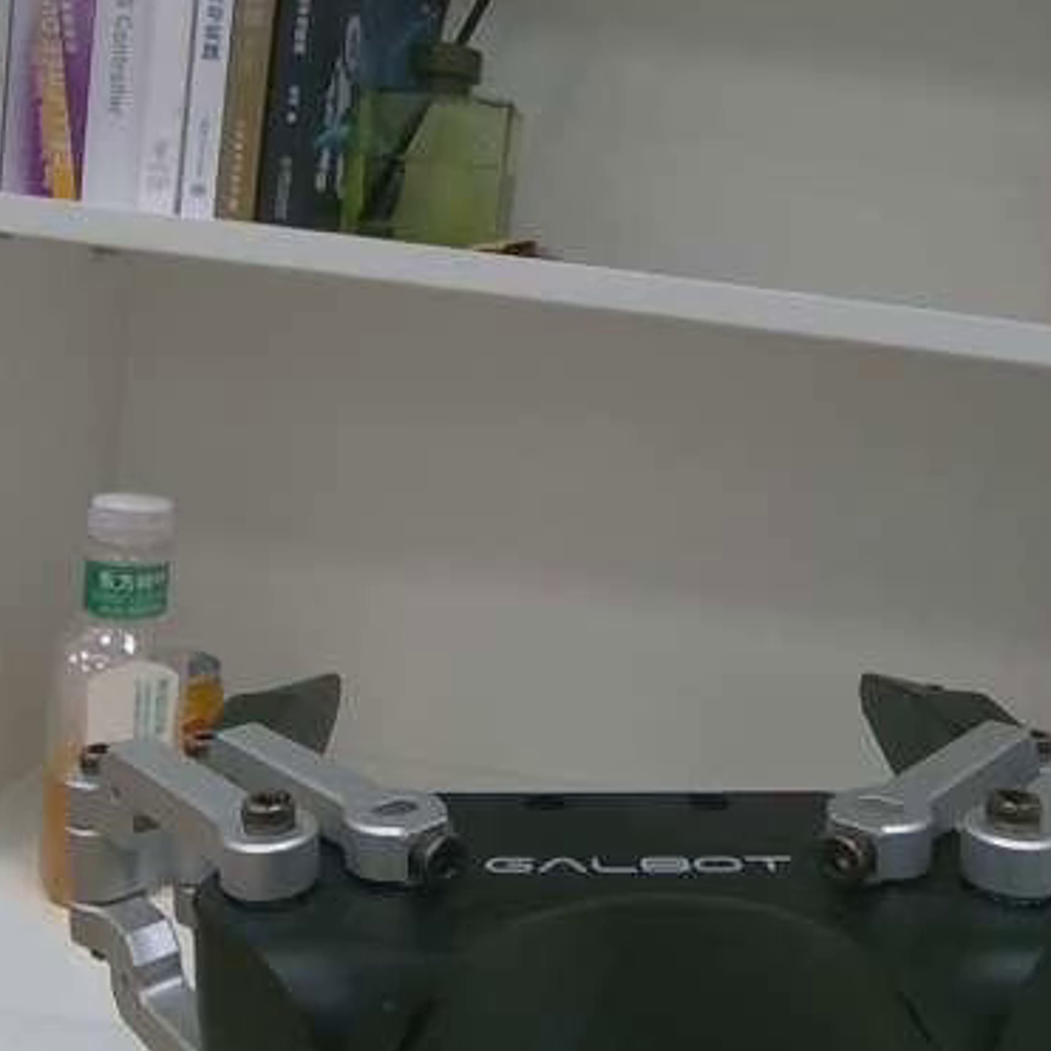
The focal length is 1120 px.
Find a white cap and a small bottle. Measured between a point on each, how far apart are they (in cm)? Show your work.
White cap: pixel (123, 517), depth ≈ 54.6 cm
Small bottle: pixel (109, 692), depth ≈ 54.3 cm
Offset in the image plane ≈ 8.6 cm
Depth offset = 54.6 - 54.3 = 0.3 cm
Total distance = √(offset in the image plane² + depth offset²) = √(8.6² + 0.3²) = 8.6 cm
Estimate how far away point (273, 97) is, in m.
0.56
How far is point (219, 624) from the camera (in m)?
0.78
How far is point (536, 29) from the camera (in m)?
0.73
